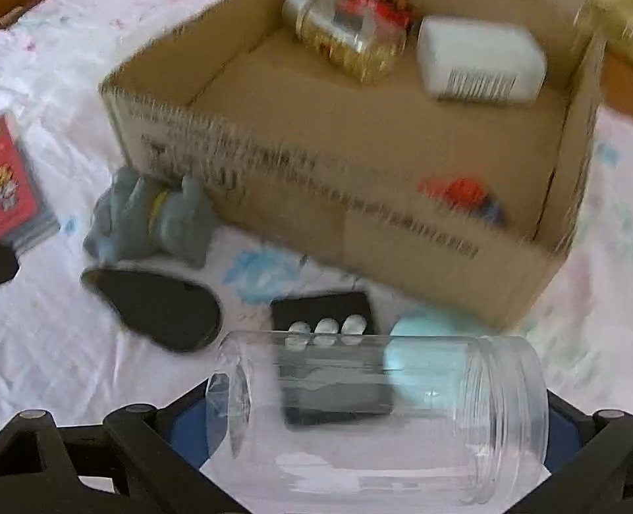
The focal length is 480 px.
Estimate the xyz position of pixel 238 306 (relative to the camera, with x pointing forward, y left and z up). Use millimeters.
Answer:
(254, 41, -25)

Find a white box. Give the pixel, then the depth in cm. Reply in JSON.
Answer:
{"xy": [480, 66], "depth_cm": 30.2}

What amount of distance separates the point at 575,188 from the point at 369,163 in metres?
0.127

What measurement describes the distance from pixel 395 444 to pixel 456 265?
0.391 feet

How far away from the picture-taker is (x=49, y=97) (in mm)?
341

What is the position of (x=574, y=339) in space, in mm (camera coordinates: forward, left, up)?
(244, -143, -46)

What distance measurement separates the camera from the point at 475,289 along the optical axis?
0.219m

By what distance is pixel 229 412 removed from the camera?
0.381 ft

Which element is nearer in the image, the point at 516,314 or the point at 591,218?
the point at 516,314

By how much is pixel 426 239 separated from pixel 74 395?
7.51 inches

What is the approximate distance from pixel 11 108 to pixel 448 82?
13.58 inches

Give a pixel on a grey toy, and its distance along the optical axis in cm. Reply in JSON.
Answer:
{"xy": [151, 218], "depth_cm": 24.5}

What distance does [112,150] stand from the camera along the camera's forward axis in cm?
31.1

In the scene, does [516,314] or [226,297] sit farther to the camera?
[226,297]

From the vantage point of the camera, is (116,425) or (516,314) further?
(516,314)

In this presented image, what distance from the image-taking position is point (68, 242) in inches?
10.74

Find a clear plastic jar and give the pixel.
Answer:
(381, 412)

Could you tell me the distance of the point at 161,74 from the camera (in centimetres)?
27.5

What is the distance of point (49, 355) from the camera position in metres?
0.235

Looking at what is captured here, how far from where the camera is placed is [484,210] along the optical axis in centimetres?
23.7
